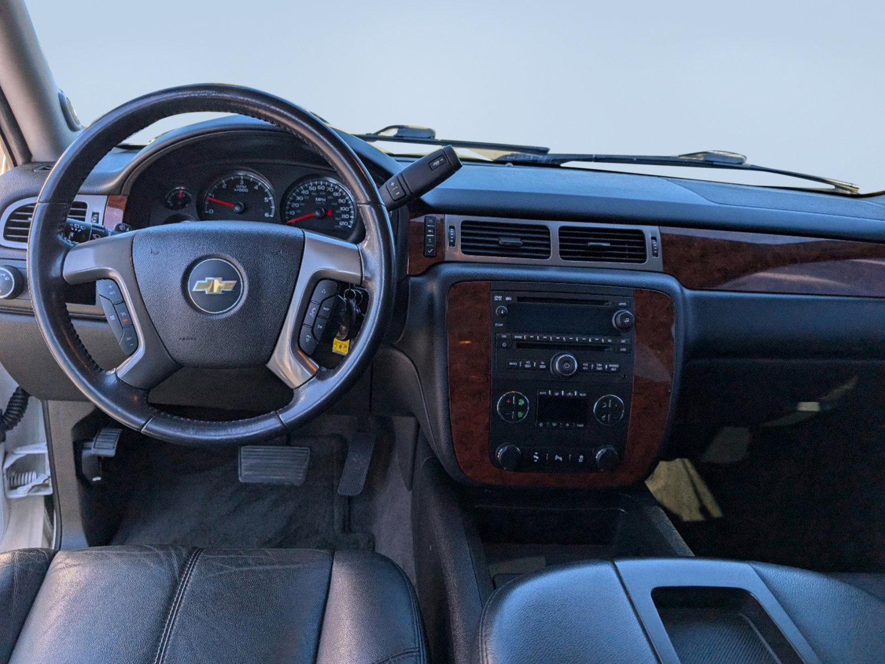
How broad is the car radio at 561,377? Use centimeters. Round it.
19

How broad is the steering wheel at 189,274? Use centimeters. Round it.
43

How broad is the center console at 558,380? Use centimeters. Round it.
31

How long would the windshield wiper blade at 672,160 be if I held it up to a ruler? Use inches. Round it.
22

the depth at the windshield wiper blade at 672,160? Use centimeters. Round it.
162

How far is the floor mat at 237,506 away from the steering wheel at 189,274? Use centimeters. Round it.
71

